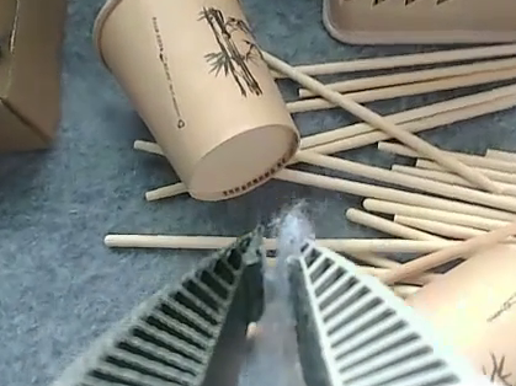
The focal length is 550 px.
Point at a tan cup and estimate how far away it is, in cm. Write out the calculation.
Location: (174, 38)
Edges: (141, 117), (255, 43)
Apparent size = √((255 - 141)² + (117 - 43)²) = 136 px
Actual size ≈ 5.8 cm
Distance from the camera = focal length · actual size / apparent size = 550 · 5.8 / 136 = 23.5 cm
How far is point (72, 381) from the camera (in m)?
0.08
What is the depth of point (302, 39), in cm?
30.7
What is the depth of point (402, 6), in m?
0.28
